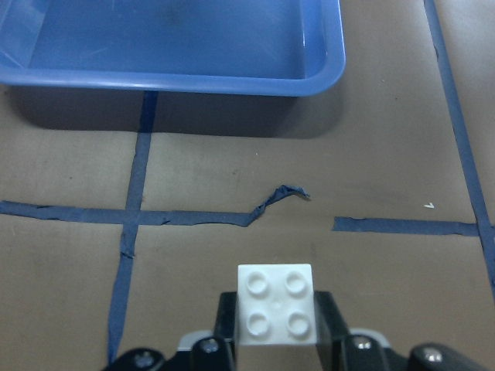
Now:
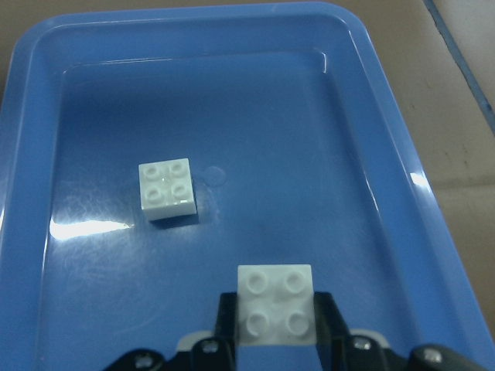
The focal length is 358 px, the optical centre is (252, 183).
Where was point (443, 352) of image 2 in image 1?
on the gripper
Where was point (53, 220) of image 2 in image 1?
out of view
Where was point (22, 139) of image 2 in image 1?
out of view
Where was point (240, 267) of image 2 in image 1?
moved
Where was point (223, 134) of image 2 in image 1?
out of view
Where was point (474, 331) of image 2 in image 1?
[327, 18]
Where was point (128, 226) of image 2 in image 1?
out of view
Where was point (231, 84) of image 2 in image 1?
out of view
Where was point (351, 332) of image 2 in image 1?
on the gripper
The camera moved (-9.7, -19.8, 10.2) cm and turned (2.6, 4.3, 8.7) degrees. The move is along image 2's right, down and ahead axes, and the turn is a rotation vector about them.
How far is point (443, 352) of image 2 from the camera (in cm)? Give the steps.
In image 1: it moves with the camera, so can't triangulate
Depth ≈ 10.6 cm
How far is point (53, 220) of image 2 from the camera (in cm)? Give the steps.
In image 1: out of view, so can't triangulate
Depth ≈ 23.1 cm
